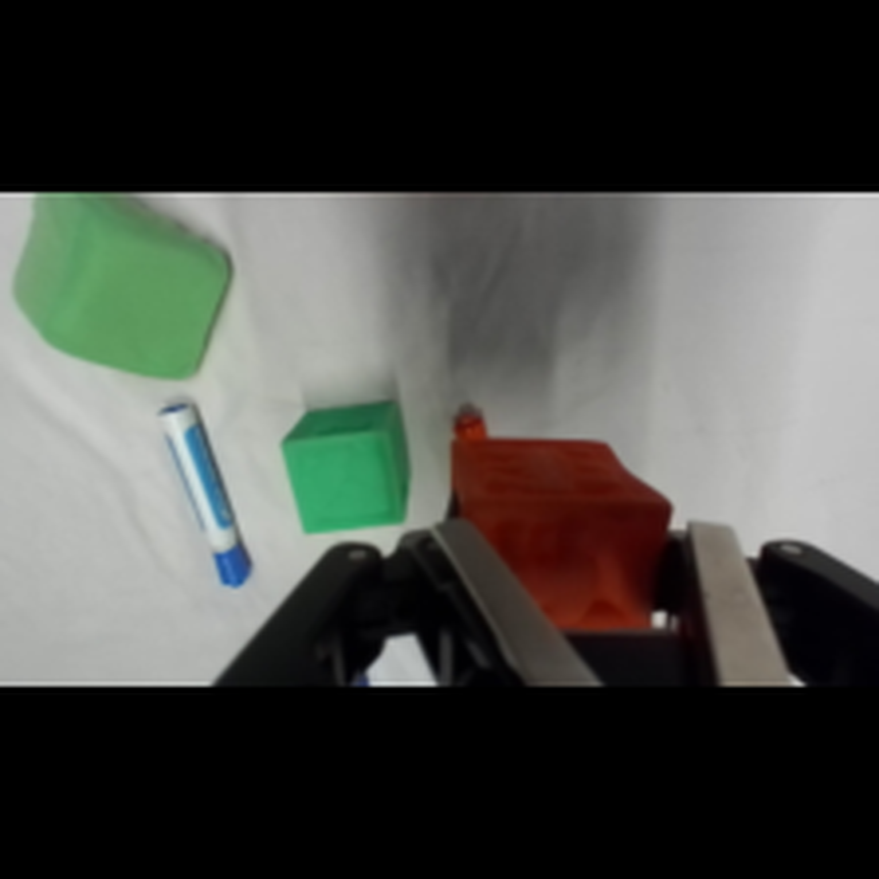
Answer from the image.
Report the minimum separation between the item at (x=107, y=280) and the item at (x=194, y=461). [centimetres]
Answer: 1.6 centimeters.
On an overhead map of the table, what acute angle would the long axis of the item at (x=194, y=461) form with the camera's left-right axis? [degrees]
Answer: 80°.
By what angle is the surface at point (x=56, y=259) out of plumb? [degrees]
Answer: 58°.
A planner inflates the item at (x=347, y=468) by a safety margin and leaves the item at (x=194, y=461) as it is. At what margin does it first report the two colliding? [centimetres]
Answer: 6.3 centimeters.
